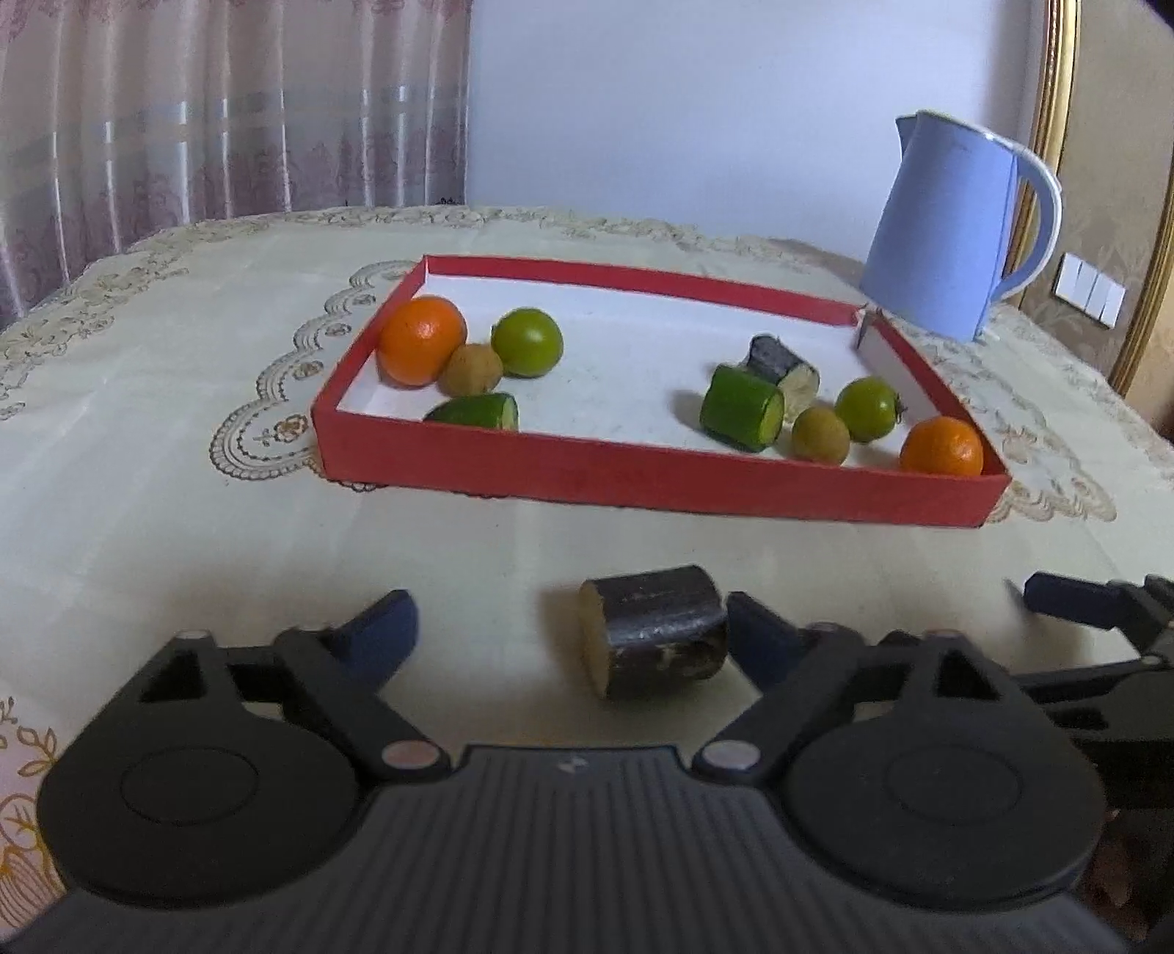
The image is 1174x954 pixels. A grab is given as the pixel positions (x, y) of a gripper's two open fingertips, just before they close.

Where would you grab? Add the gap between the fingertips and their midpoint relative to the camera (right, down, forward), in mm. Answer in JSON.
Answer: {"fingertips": [[516, 653], [765, 630]], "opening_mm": 79, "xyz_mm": [23, 53, 156]}

